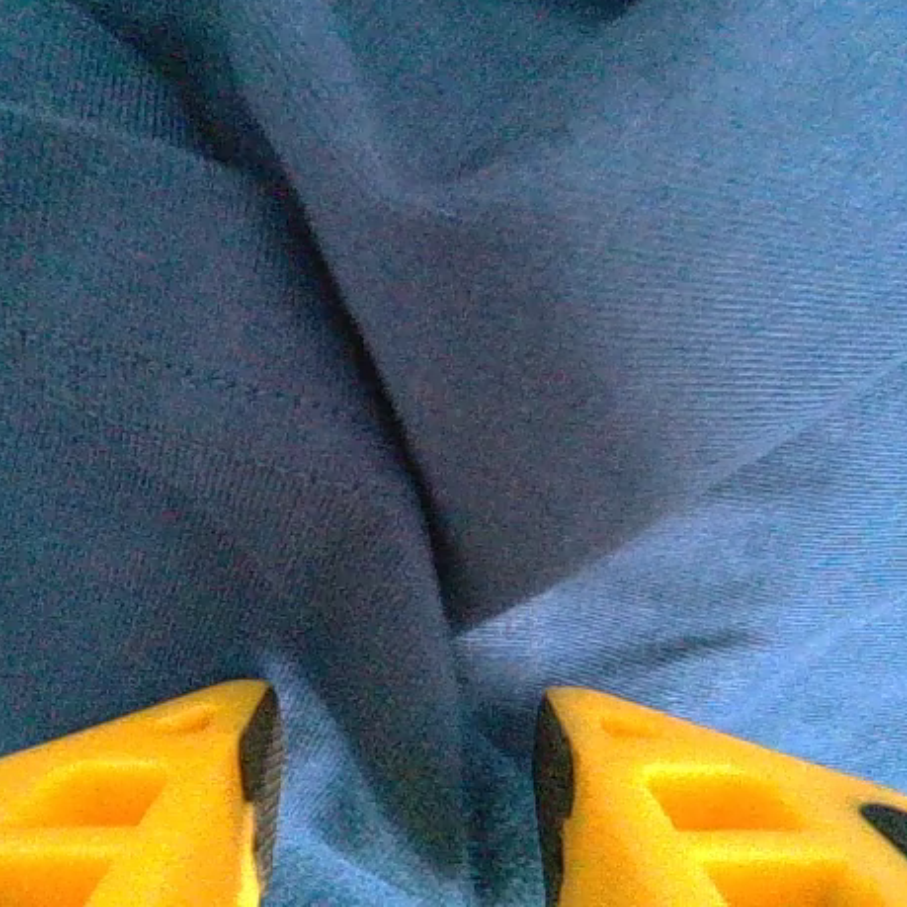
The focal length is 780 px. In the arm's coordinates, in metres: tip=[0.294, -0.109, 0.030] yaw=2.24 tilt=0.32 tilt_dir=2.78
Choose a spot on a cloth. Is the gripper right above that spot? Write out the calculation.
Cloth: at (415, 611)
Where the gripper would land: (408, 722)
Offset right in the image ≈ 0.001 m
Offset up in the image ≈ 0.014 m
Image right, in the arm's axes = (cos(yaw), sin(yaw)) = (cos(2.24), sin(2.24)) = (-0.620, 0.784)
Image up, in the arm's axes = (-sin(yaw), cos(yaw)) = (-0.784, -0.620)
Move = offset right × image right + offset up × image up = 0.001 × (-0.620, 0.784) + 0.014 × (-0.784, -0.620) = (-0.012, -0.008) m
Target = tip + move = (0.294, -0.109) + (-0.012, -0.008) = (0.282, -0.117) m
Length of the move = √((-0.012)² + (-0.008)²) = 0.014 m
Lined up (within 0.02 m)? 0.014 < 0.02, so yes
